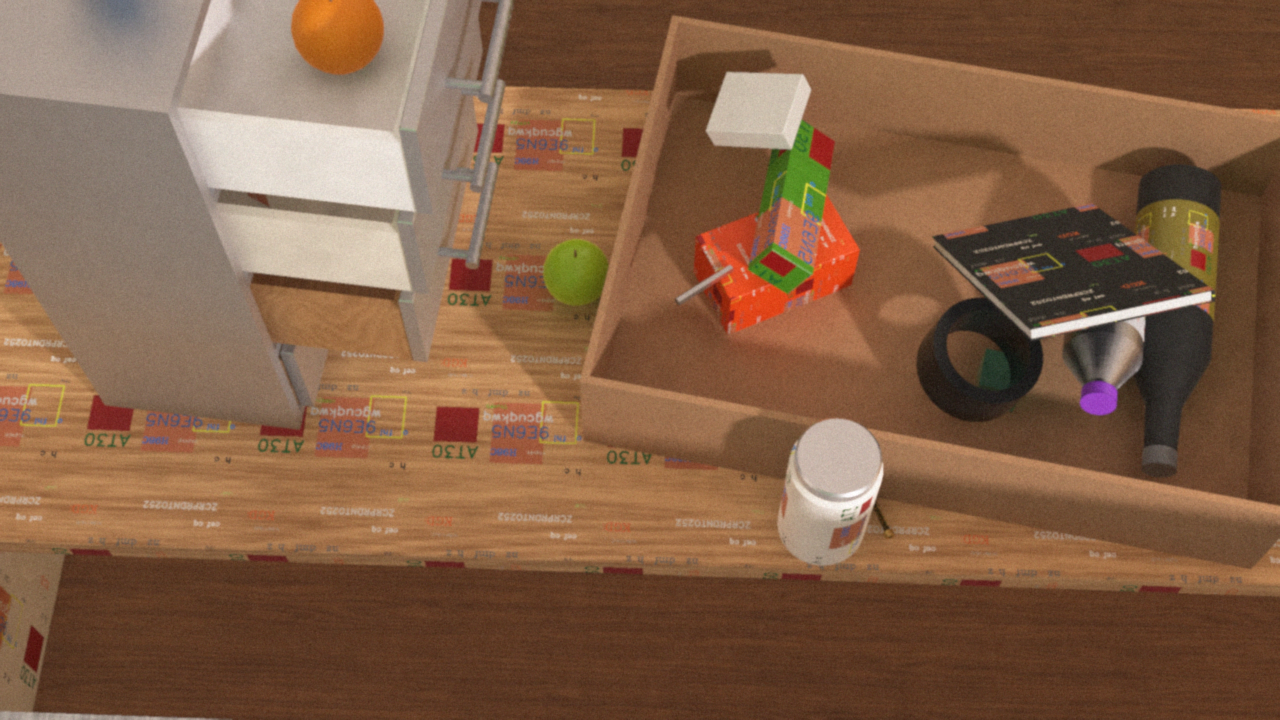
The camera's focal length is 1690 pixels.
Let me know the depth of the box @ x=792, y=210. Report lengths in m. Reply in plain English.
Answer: Around 1.51 metres.
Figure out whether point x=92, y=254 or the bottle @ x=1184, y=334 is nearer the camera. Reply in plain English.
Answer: Pretty sure it's point x=92, y=254.
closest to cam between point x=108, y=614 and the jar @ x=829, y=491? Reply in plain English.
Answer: It's the jar @ x=829, y=491.
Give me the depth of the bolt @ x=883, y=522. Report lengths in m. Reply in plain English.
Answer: Maybe 1.49 metres.
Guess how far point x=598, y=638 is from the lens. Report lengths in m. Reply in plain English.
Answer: 2.40 metres.
